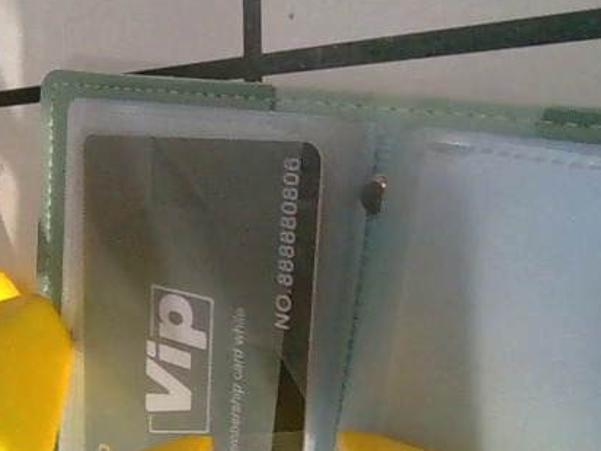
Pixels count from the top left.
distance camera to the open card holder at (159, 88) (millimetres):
114
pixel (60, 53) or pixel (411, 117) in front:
pixel (411, 117)
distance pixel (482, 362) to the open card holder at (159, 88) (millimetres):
78
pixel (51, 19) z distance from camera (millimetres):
131
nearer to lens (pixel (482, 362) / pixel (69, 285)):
pixel (482, 362)
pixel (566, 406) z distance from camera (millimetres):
81
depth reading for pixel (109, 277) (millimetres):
115
